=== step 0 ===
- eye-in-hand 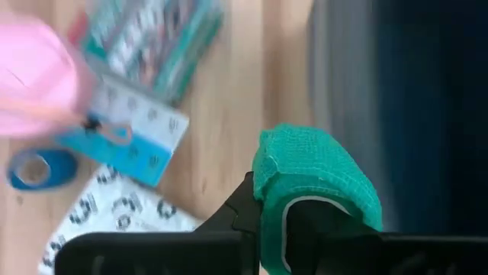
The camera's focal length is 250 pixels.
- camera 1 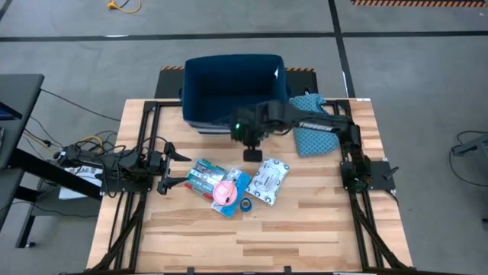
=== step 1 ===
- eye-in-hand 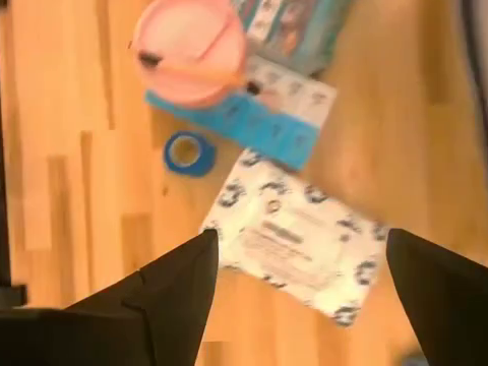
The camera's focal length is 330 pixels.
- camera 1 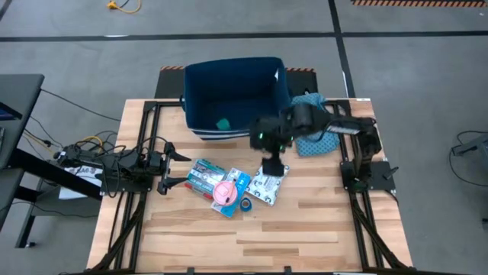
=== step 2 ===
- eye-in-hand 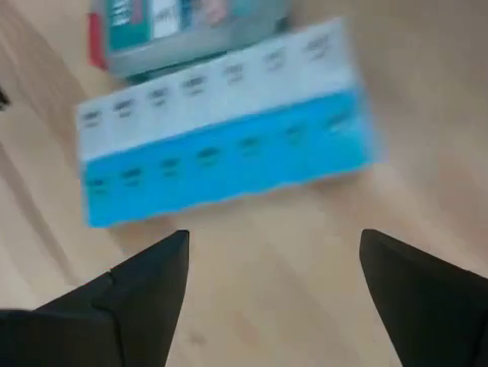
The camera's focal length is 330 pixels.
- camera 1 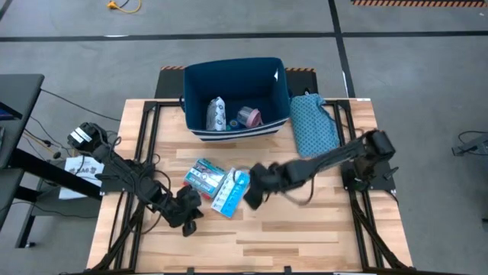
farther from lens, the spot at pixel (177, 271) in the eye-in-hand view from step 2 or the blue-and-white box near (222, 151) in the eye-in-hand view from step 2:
the blue-and-white box near (222, 151) in the eye-in-hand view from step 2
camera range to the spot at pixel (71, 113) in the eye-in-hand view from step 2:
26.9cm
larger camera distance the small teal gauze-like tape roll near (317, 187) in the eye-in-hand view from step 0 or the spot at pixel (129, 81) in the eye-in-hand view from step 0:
the spot at pixel (129, 81) in the eye-in-hand view from step 0
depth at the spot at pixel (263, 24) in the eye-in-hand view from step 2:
19.7cm
